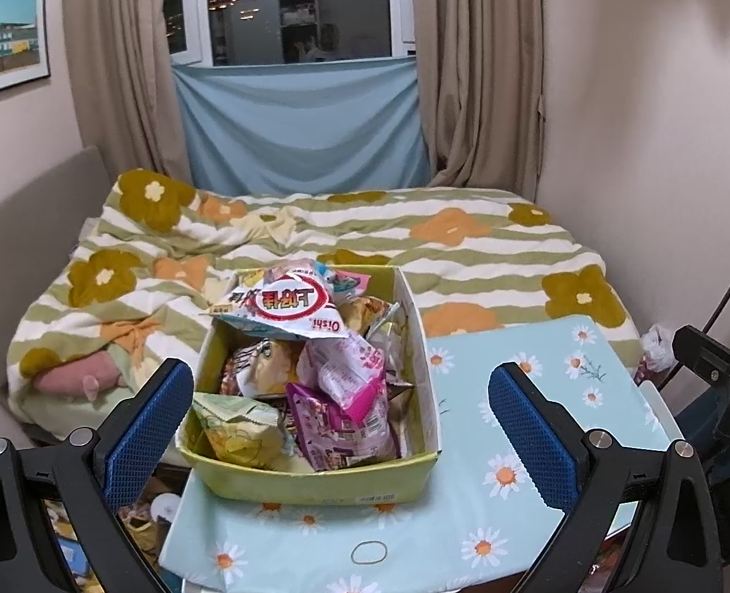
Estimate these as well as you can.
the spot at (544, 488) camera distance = 7.5 cm
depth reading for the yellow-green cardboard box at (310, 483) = 28.6 cm
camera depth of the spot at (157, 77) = 104.1 cm
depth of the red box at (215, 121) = no red box in this image
